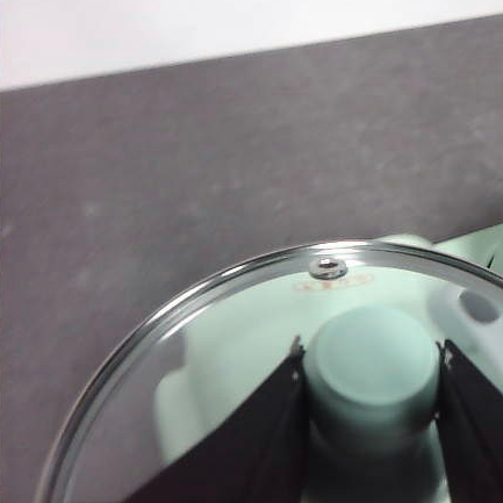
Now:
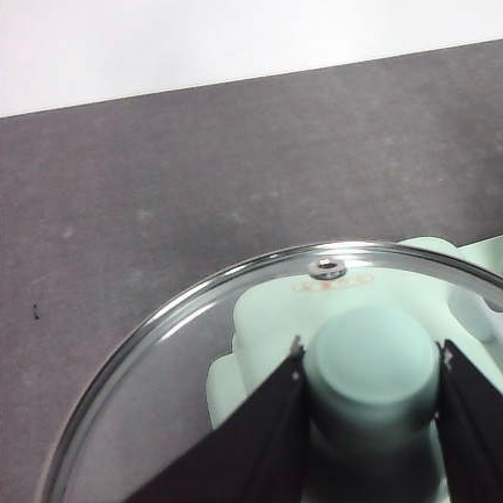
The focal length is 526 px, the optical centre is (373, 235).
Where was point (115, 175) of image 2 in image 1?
[60, 165]
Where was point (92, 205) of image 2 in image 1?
[33, 198]
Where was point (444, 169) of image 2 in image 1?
[419, 156]
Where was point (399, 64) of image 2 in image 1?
[371, 43]
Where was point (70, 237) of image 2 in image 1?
[10, 233]
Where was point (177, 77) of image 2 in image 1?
[129, 56]
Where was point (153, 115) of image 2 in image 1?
[104, 98]
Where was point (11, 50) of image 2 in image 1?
out of view
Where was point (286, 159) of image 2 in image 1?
[250, 146]
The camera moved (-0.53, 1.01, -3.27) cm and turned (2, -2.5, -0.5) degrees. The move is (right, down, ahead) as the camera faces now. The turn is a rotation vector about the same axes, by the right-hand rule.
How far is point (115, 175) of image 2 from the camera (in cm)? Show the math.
Match in image 1: (60, 165)
Lens distortion: small
Without the rotation = (60, 165) rotated by (-2, 2.5, 0.5) degrees = (92, 183)
Shift in x = 92 - 115 = -23 px
Pixels from centre = 92 - 373 = -281 px
Depth = (focal length * move right - pixels from centre * move ahead) / shift = (526 * (-0.53) - (-281) * (-3.27)) / (-23) = (-278.78 - 918.87) / (-23) = -1197.65 / (-23) = 52.1 cm
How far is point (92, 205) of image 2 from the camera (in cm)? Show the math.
Match in image 1: (33, 198)
Lens distortion: small
Without the rotation = (33, 198) rotated by (-2, 2.5, 0.5) degrees = (66, 214)
Shift in x = 66 - 92 = -26 px
Pixels from centre = 66 - 373 = -307 px
Depth = (focal length * move right - pixels from centre * move ahead) / shift = (526 * (-0.53) - (-307) * (-3.27)) / (-26) = (-278.78 - 1003.89) / (-26) = -1282.67 / (-26) = 49.3 cm
